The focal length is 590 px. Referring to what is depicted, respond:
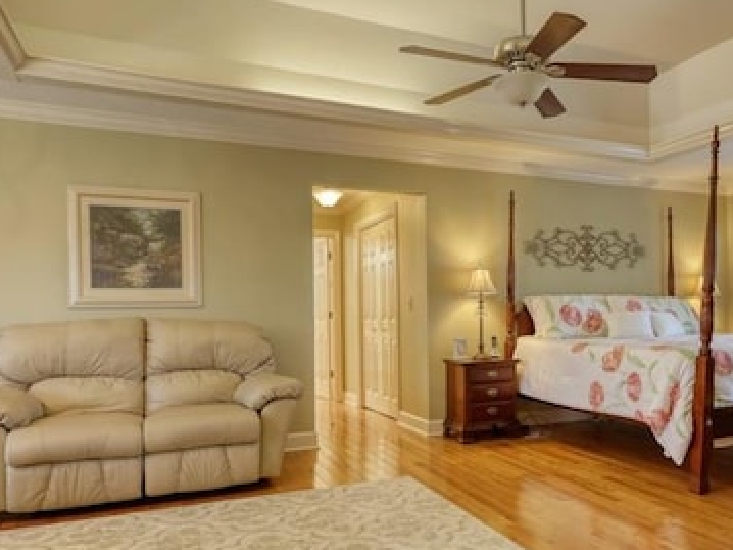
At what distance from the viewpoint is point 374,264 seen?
6.35m

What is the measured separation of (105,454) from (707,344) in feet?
11.4

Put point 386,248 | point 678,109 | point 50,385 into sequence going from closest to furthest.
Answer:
point 50,385, point 678,109, point 386,248

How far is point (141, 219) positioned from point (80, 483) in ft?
6.11

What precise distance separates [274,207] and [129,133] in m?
1.08

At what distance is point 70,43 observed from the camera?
4019 mm

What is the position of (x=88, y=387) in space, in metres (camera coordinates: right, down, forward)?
(-1.70, 0.72, 3.99)

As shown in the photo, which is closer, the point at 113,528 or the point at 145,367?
the point at 113,528

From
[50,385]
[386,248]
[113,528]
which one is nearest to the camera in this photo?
[113,528]

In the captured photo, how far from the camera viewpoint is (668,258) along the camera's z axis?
19.3 ft

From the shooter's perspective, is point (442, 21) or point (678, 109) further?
point (678, 109)

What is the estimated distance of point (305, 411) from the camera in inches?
189

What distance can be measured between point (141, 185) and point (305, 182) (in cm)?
115

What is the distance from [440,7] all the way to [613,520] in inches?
127

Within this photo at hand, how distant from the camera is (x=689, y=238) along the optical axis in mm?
6100

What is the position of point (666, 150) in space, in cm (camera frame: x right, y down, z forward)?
(267, -111, 498)

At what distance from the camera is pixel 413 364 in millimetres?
5390

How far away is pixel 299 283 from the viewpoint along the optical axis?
4.85m

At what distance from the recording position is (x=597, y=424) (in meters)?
5.29

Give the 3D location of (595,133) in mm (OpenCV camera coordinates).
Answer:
(2054, -1255, 5119)

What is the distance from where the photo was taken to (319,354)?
308 inches

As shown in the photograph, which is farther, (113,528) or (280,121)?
(280,121)

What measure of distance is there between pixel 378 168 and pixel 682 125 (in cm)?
262
